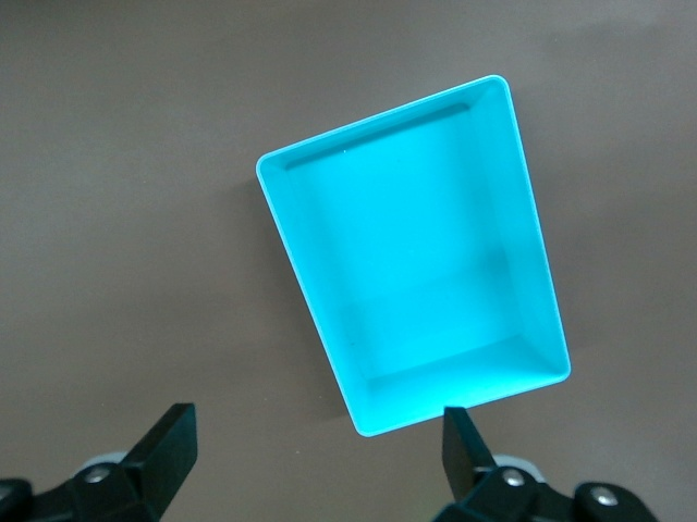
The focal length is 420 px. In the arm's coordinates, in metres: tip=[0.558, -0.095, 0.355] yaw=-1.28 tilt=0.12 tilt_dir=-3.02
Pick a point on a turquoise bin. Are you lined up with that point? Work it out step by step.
Turquoise bin: at (326, 315)
Going straight down, the gripper lands at: (344, 244)
Offset right in the picture ≈ -0.021 m
Offset up in the picture ≈ -0.071 m
Picture right, in the arm's axes = (cos(yaw), sin(yaw)) = (cos(-1.28), sin(-1.28)) = (0.287, -0.958)
Picture up, in the arm's axes = (-sin(yaw), cos(yaw)) = (0.958, 0.287)
Move = offset right · picture right + offset up · picture up = -0.021 · (0.287, -0.958) + (-0.071) · (0.958, 0.287) = (-0.074, 0.000) m
Target = tip + move = (0.558, -0.095) + (-0.074, 0.000) = (0.484, -0.095) m
Length of the move = √((-0.074)² + 0.000²) = 0.074 m
Lined up (within 0.02 m)? 0.074 ≥ 0.02, so no
